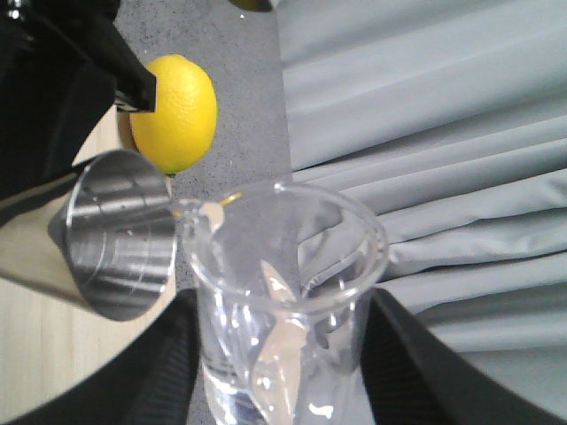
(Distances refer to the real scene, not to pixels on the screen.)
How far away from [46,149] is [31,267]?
0.05 m

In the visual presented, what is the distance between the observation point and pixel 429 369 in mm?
76

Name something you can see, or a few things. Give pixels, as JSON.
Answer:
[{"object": "small clear glass beaker", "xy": [283, 301]}]

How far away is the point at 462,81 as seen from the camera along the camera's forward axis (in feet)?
2.01

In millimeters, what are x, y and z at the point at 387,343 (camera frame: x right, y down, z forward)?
(22, 30, 93)

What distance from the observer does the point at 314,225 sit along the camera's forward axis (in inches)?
4.80

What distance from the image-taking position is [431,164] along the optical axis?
23.62 inches

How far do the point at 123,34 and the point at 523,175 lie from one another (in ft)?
1.61

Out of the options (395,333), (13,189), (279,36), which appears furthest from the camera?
(279,36)

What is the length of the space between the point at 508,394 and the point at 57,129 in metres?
0.14

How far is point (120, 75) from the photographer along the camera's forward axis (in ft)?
0.61

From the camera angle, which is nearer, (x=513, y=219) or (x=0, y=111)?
(x=0, y=111)

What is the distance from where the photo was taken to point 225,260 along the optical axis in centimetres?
11.6

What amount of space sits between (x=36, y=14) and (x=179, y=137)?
166mm

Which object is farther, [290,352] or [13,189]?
[13,189]

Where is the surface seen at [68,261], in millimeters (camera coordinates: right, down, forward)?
(-49, 13, 99)

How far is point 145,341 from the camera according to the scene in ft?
0.28

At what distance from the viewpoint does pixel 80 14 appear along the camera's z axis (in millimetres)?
150
